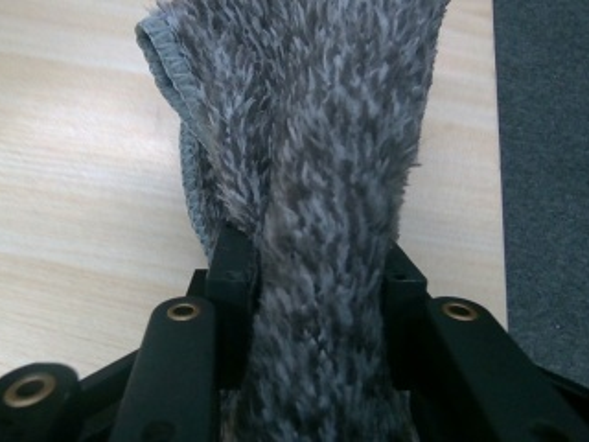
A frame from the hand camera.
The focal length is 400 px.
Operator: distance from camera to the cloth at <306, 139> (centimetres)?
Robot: 7.2 centimeters
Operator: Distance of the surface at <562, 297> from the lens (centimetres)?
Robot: 86.5 centimeters
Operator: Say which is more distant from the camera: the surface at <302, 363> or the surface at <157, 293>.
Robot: The surface at <157, 293>
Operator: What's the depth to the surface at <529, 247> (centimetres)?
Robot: 89.5 centimeters
